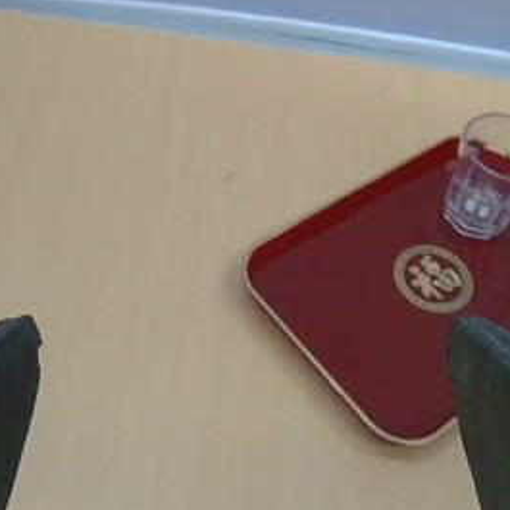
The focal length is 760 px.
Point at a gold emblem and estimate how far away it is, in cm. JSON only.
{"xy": [432, 278], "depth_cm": 51.5}
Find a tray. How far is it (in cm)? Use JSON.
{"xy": [368, 283], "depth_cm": 50.5}
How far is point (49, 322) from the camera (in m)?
0.461
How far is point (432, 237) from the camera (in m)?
0.537
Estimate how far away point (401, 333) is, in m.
0.484
